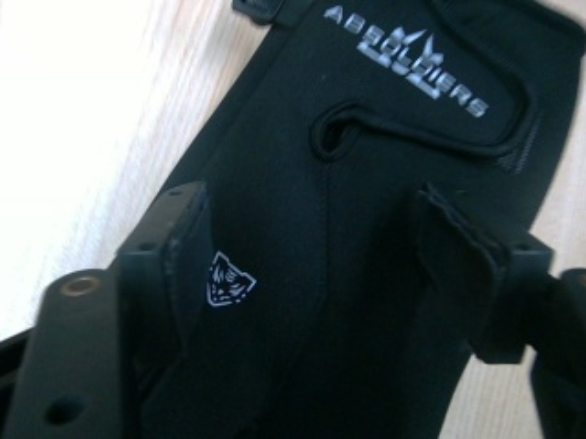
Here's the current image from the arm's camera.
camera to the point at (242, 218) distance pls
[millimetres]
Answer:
96 mm from the camera.
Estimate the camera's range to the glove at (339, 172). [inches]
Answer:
I'd say 3.8 in.
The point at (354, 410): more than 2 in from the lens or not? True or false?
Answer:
true
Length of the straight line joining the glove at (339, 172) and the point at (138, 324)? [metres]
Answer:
Looks like 0.056 m.
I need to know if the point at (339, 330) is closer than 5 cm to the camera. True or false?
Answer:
false
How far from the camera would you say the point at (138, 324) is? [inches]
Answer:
Estimated at 2.9 in.
